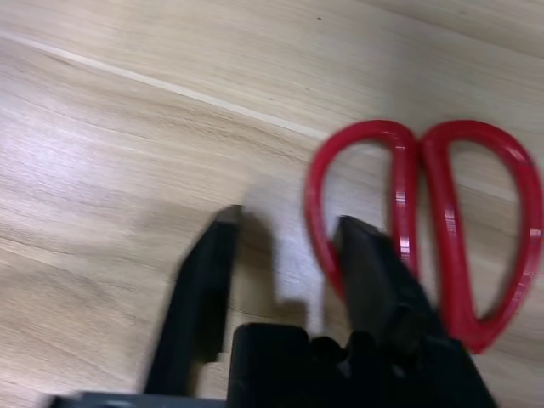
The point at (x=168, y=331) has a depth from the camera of 68 mm.
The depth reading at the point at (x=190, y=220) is 134 mm.
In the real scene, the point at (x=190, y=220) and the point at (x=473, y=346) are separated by 117 mm, point to point.
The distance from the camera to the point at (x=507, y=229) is 133 mm.
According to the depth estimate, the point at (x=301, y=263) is 133 mm from the camera.
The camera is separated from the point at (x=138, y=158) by 137 mm.
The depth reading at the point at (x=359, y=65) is 139 mm.
